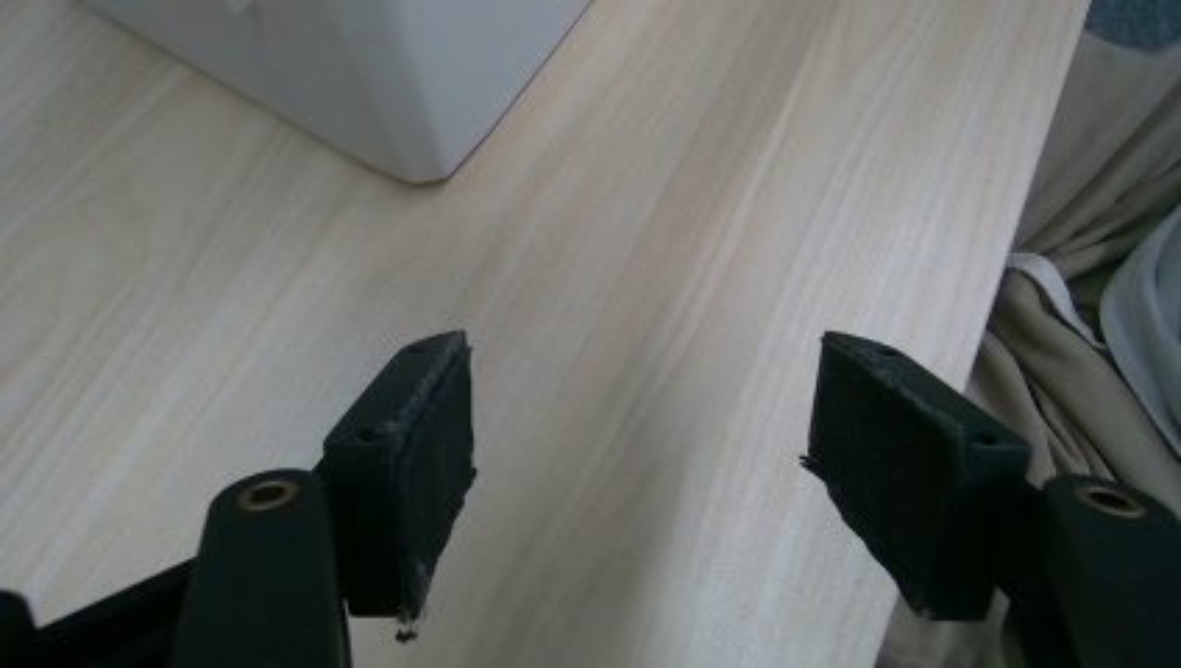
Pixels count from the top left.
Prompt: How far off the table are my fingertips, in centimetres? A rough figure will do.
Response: 6 centimetres.

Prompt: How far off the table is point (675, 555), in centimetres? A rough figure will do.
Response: 0 centimetres.

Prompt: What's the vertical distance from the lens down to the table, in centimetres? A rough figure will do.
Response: 17 centimetres.

